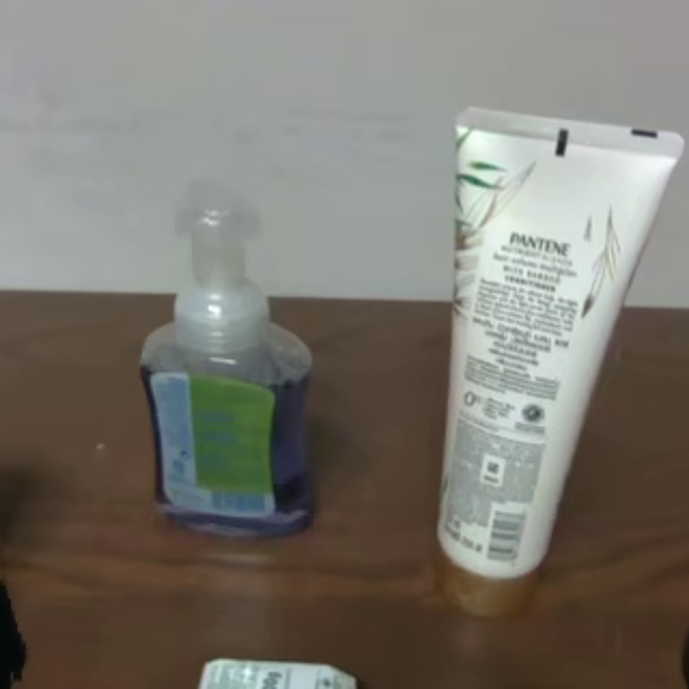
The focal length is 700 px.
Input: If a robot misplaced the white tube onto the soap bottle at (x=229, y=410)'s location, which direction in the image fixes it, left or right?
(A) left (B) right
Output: B
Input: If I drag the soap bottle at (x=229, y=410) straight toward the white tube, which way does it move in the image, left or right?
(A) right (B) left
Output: A
